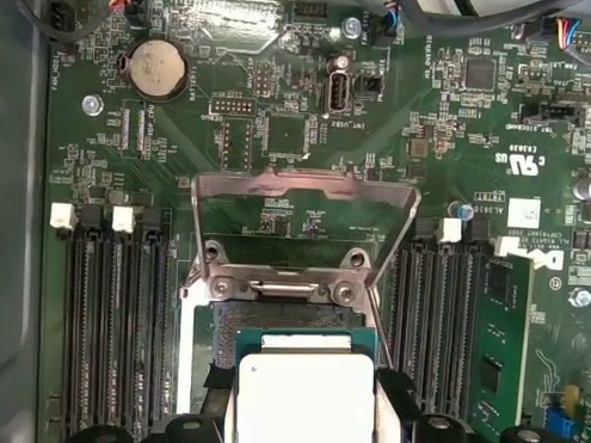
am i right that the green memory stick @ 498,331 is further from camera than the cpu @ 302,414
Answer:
yes
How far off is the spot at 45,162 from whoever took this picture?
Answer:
approx. 17.1 cm
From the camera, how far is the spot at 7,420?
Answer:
approx. 16.1 cm
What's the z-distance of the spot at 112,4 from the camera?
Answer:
approx. 15.0 cm
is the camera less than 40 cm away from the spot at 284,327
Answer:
yes
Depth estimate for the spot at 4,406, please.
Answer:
approx. 15.7 cm
